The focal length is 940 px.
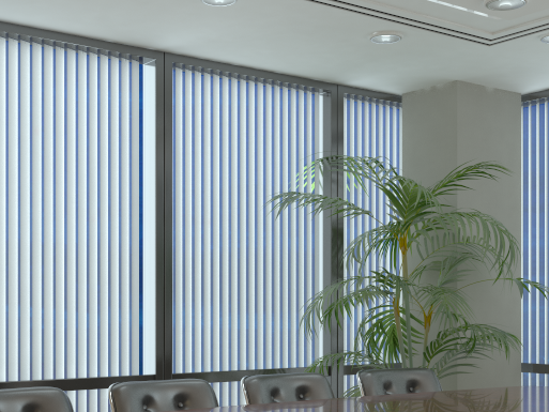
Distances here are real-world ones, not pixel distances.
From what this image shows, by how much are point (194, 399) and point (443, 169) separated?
347 cm

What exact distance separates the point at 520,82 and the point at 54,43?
3705 mm

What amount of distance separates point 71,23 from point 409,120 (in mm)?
3120

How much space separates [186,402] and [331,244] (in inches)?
111

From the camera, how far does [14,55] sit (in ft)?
20.2

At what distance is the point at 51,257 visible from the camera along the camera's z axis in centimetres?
619

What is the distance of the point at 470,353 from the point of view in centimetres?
677

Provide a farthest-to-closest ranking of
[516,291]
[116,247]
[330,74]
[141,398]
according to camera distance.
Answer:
1. [516,291]
2. [330,74]
3. [116,247]
4. [141,398]

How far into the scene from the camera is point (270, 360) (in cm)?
722

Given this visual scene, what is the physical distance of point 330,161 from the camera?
7.63 meters

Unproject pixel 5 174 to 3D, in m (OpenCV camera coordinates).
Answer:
(-1.73, -0.20, 6.09)

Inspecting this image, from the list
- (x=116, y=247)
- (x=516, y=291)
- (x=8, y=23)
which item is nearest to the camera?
(x=8, y=23)

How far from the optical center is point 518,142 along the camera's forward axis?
804 centimetres

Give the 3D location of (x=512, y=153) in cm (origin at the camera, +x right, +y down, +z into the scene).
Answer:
(197, -42, 798)

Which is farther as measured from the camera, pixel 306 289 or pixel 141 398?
pixel 306 289

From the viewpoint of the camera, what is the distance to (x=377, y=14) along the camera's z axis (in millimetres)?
5908

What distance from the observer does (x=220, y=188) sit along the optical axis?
7125mm

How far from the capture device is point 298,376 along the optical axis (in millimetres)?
5532

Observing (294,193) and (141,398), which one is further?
(294,193)

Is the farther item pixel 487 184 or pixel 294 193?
pixel 487 184

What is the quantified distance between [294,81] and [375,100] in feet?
2.92

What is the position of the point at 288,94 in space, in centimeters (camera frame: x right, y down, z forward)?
(11, -87, 761)

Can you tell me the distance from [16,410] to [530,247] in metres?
5.06
